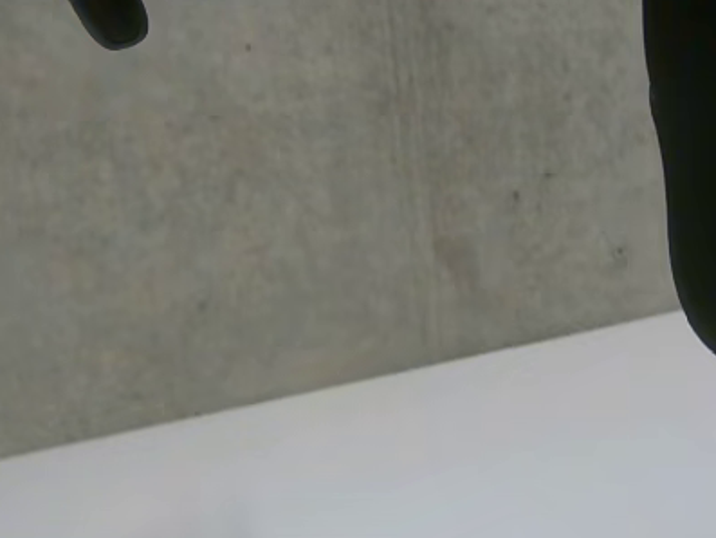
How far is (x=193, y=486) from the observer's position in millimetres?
545

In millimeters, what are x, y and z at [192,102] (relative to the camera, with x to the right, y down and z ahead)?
(-140, -142, 601)

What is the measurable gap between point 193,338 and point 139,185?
5.65 inches

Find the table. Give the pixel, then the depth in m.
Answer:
(451, 495), 0.477 m

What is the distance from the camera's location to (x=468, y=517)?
1.476 feet

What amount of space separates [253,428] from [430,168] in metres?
0.281

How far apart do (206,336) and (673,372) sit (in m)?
0.412

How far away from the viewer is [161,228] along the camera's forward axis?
0.619 metres

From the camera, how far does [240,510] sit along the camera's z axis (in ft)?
1.659

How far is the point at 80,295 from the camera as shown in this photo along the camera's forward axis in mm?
617

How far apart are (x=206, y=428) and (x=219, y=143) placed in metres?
0.248

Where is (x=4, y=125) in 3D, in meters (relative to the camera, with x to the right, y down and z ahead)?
(-0.283, -0.116, 0.575)

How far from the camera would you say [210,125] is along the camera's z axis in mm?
608

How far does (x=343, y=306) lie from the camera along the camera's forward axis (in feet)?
2.201

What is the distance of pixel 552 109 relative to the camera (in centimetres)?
67.5

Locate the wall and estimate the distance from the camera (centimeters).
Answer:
(363, 170), 64.7 centimeters
